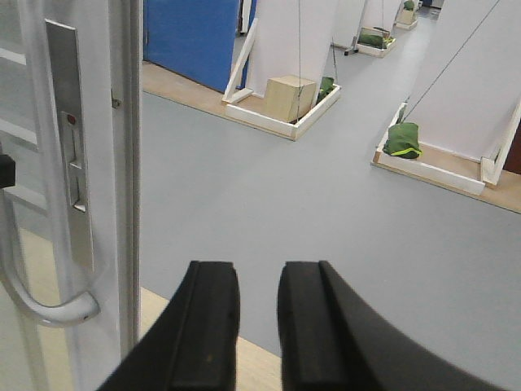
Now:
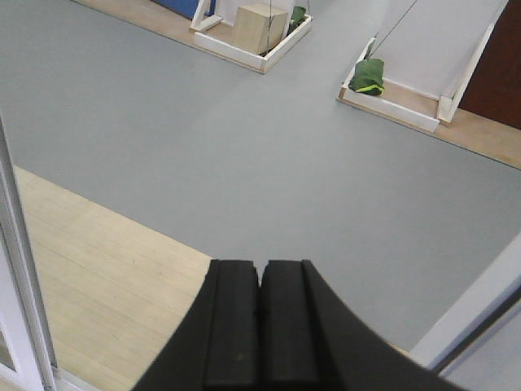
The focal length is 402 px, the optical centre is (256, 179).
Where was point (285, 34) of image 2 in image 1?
[314, 103]
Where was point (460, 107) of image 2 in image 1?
[505, 168]
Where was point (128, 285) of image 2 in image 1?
hidden
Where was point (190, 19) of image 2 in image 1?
[222, 93]
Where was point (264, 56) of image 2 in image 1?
[294, 124]
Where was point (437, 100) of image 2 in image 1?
[479, 162]
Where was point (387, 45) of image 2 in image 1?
[420, 109]
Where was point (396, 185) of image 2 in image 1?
[446, 254]
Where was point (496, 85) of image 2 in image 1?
out of view
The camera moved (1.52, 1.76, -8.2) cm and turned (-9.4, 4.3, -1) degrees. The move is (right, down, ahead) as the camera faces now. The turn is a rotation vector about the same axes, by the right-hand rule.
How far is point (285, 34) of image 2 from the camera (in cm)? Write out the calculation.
Match in image 1: (314, 103)
Lens distortion: small
With the camera's turn undone = (314, 103) rotated by (9.4, -4.3, 1) degrees = (287, 34)
Parallax in x = 287 − 285 = 2 px, too small to triangulate
Depth by eye ≈ 292.9 cm
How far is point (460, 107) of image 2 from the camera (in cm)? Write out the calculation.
Match in image 1: (505, 168)
Lens distortion: small
With the camera's turn undone = (505, 168) rotated by (9.4, -4.3, 1) degrees = (469, 107)
Parallax in x = 469 − 460 = 9 px, too small to triangulate
Depth by eye ≈ 278.4 cm
